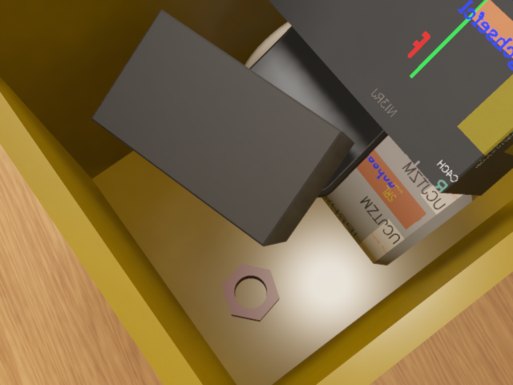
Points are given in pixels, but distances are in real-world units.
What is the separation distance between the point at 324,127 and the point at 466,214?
0.222 meters

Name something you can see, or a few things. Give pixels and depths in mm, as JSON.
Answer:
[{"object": "nut", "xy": [254, 274], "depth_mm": 430}]

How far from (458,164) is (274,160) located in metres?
0.073

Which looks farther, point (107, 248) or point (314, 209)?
point (314, 209)

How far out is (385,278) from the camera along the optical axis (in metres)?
0.446

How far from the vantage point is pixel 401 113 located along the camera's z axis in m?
0.284

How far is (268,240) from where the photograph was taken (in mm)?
277

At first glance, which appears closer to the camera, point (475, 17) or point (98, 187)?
point (475, 17)

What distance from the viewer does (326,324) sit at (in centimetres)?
43.9

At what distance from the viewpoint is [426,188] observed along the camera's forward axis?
37.8cm

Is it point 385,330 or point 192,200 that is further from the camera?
point 192,200

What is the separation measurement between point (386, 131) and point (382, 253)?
124mm

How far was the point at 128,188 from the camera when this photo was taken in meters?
0.461

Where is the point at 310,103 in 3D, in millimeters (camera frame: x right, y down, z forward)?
(26, -43, 329)

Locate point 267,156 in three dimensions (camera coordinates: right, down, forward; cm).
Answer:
(0.4, -1.4, 27.5)

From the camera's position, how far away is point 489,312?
44.4cm

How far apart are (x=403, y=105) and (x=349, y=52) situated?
35 mm

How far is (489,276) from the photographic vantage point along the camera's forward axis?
0.230 m
